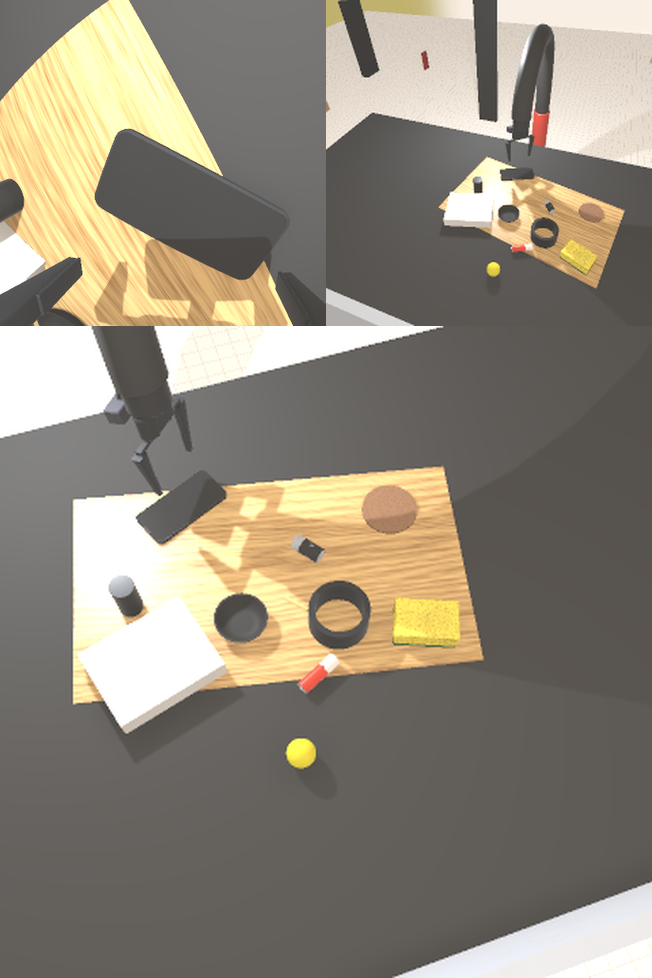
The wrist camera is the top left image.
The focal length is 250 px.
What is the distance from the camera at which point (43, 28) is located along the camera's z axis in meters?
0.193

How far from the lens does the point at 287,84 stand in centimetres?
15.1

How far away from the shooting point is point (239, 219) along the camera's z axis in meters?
0.170

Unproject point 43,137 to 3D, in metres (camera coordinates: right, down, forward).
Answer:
(-0.110, -0.024, 0.212)

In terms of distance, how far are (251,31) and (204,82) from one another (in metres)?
0.051

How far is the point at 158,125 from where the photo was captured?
18.0 centimetres

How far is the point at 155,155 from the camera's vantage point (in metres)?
0.177

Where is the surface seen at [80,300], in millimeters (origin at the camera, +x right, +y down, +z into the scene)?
(-101, 155, 247)

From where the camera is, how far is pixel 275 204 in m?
0.169

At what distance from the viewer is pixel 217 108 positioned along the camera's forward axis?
16.8 cm

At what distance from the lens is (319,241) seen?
0.538 ft

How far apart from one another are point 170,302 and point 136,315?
49mm

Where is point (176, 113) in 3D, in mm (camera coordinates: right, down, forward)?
(9, -35, 175)

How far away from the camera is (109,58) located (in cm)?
18.0
